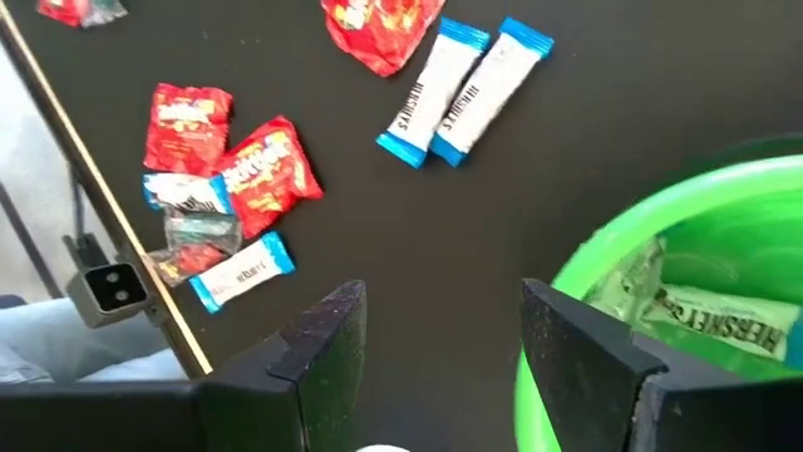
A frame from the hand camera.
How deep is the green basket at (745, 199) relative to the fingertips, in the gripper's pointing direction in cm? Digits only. 1.6
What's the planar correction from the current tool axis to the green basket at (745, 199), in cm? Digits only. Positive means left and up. -8.6, 2.2
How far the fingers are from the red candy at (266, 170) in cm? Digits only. 24.0
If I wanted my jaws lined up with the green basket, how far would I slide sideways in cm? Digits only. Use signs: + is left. -8.6
